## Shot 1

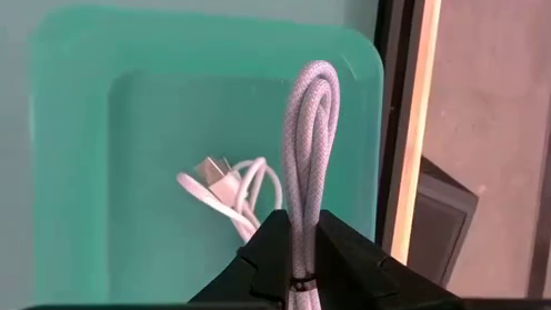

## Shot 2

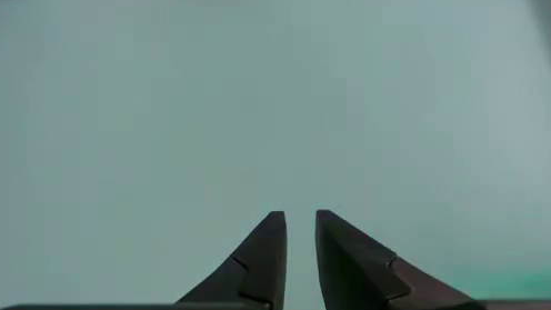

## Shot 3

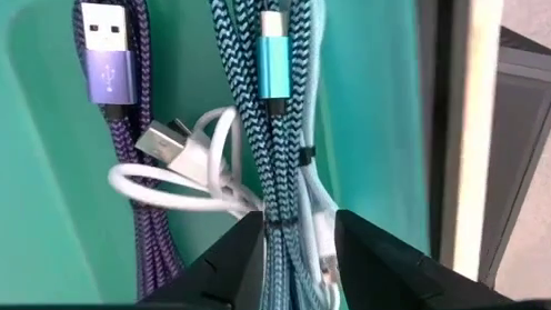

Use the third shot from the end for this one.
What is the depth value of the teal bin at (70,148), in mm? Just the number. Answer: 176
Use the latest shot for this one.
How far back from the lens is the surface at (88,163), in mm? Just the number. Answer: 135
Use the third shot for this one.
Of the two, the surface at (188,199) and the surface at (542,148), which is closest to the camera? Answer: surface at (188,199)
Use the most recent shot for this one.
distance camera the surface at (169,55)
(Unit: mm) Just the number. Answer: 127
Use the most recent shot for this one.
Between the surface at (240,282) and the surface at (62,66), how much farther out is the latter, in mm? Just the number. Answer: 62
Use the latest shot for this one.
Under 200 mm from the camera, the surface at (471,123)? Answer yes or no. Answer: yes
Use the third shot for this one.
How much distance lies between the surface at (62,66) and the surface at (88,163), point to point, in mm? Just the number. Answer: 36
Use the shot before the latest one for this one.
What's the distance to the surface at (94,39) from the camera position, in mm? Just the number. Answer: 319
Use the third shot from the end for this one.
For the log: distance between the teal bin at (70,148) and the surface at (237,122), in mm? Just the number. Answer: 83
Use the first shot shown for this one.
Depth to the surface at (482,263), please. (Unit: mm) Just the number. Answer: 1238
